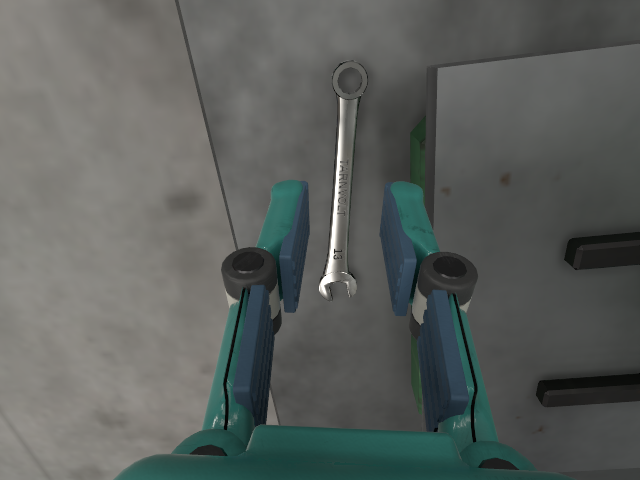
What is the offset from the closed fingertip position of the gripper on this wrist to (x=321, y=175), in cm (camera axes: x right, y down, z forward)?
(-0.8, -4.1, 12.4)

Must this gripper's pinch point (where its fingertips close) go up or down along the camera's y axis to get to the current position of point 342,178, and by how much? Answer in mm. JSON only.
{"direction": "up", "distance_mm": 38}

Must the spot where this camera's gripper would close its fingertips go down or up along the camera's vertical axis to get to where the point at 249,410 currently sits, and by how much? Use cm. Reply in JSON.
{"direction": "down", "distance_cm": 3.9}

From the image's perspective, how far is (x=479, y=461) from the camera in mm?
64

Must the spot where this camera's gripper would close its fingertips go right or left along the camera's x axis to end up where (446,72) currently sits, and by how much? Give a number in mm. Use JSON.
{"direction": "right", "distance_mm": 46}

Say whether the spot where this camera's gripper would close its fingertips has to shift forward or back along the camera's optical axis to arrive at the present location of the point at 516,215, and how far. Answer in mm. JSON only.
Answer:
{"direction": "forward", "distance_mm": 60}

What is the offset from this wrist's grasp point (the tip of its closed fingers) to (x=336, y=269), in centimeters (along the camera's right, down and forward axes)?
(0.3, 2.6, 15.2)

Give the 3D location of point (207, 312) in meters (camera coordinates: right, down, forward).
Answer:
(-0.412, 0.266, 1.393)

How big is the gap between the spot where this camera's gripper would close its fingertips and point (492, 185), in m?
0.096

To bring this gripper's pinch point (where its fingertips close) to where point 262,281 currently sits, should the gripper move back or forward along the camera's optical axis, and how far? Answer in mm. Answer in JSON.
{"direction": "back", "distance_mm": 36}

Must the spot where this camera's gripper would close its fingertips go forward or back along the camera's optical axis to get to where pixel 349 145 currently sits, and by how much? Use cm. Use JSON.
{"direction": "forward", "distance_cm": 10.8}

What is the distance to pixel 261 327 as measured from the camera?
3.53 inches

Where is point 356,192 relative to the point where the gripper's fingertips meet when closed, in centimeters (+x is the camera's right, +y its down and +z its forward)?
(1.6, -3.0, 12.9)

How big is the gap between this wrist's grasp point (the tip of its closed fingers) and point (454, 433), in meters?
0.076

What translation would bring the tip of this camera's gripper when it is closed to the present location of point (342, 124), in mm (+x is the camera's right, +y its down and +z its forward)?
(5, -69, 102)

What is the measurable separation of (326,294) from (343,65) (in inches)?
6.46

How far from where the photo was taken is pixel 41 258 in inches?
50.91

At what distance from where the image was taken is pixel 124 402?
1617 mm
